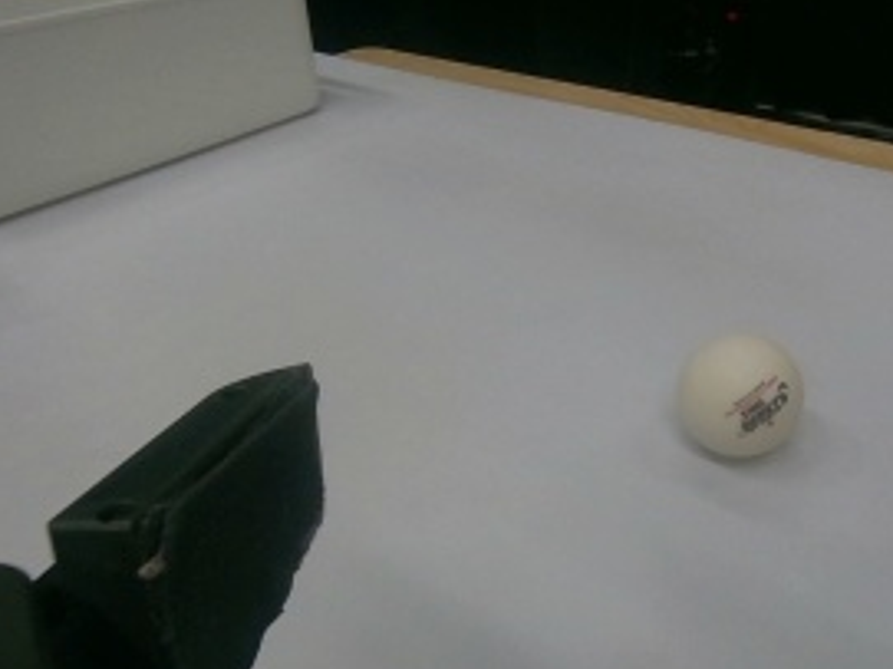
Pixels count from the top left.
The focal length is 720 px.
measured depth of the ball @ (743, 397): 8 inches
